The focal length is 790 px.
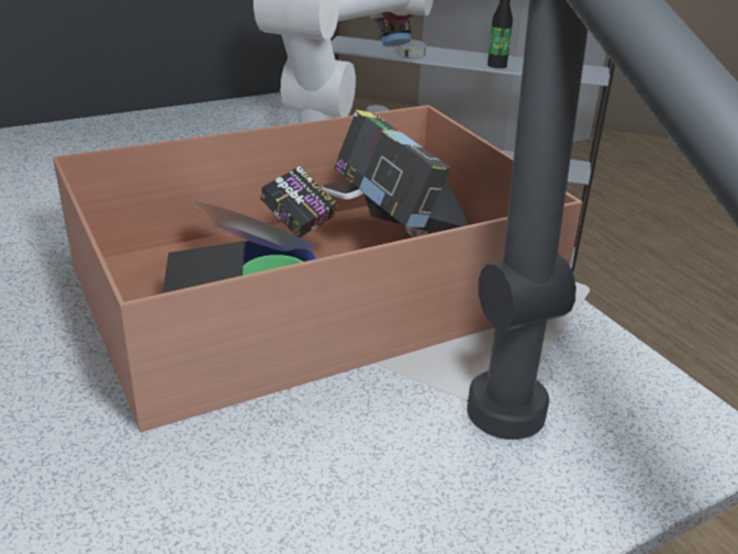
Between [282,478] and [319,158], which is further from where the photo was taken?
[319,158]

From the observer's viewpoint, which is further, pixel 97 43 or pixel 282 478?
pixel 97 43

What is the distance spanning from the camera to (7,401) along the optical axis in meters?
0.931

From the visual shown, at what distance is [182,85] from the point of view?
1.760m

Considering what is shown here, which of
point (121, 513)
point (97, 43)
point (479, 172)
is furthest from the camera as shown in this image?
point (97, 43)

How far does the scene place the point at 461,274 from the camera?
1006 mm

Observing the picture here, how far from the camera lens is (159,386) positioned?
872mm

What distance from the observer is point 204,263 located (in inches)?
40.80

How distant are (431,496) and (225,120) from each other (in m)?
1.118

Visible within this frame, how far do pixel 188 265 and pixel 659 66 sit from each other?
2.220ft

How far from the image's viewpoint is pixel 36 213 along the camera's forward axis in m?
1.322

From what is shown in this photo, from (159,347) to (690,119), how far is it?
1.892 ft

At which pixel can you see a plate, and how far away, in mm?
[253,229], 1080 mm

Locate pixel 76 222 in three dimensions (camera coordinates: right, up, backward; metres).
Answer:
(-0.365, 0.068, -1.008)

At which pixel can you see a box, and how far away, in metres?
(391, 169), 1.068 metres

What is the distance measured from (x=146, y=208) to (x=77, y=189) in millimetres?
102

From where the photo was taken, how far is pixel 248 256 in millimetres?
1207

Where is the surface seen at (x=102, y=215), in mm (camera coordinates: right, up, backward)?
(-386, 89, -1170)

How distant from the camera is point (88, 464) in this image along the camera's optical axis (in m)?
0.851
